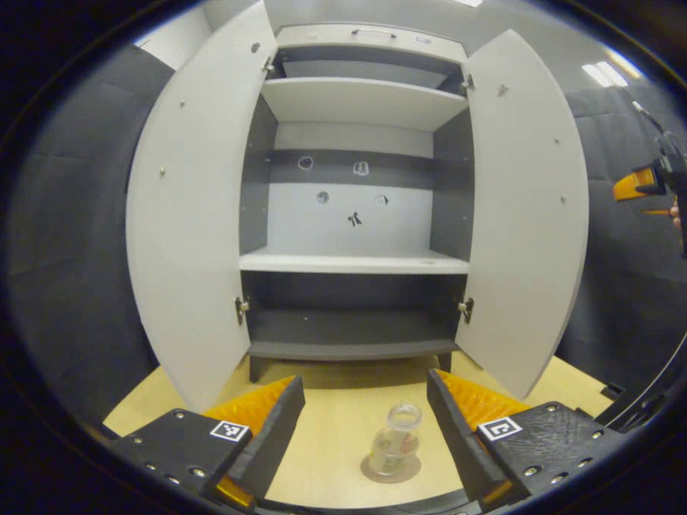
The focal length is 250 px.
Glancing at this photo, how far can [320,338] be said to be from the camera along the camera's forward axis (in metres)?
0.527

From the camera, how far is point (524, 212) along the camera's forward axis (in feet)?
0.990

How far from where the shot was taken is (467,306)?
1.499 feet

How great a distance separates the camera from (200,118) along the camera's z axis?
225 millimetres

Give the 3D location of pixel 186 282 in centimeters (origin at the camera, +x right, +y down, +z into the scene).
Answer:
(-19.8, 3.5, 25.4)

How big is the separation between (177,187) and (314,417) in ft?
1.655

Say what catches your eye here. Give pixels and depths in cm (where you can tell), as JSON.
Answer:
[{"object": "cabinet", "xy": [355, 209], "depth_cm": 71.5}, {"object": "round brown coaster", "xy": [411, 472]}]

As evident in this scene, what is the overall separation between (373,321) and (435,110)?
2.276 feet

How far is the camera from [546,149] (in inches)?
8.92

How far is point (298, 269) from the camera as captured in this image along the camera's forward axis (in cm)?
44.2

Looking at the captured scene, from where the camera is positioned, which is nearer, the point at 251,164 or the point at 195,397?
the point at 195,397

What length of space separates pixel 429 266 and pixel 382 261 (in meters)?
0.098

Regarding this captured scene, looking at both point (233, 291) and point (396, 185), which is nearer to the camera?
point (233, 291)

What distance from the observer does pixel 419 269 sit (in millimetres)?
461

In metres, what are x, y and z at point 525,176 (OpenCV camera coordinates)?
(0.294, -0.154, 0.289)

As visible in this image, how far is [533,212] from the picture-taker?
0.918 feet

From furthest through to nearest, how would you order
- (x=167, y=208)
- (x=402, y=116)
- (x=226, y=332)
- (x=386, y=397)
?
(x=402, y=116)
(x=386, y=397)
(x=226, y=332)
(x=167, y=208)

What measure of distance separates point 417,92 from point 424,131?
0.248 metres
